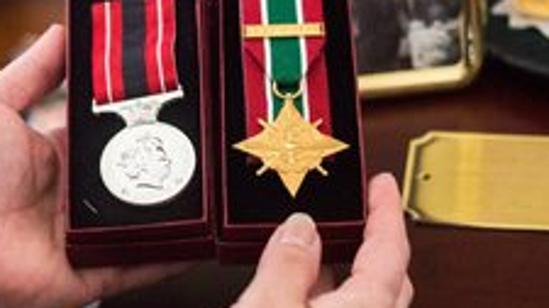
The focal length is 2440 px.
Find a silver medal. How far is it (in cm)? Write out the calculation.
Pixel: (147, 152)
Edges: (140, 99), (152, 204)
Size in pixels = √((152 - 140)² + (204 - 99)²) = 106 px
Actual size ≈ 4.3 cm
Depth = focal length × actual size / size in pixels = 2440 × 4.3 / 106 = 99.0 cm
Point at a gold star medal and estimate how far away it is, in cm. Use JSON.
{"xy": [281, 69], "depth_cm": 102.3}
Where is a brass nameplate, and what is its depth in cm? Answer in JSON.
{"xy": [542, 182], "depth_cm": 107.2}
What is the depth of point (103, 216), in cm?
99.1
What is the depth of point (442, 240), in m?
1.045
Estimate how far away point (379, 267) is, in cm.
94.8
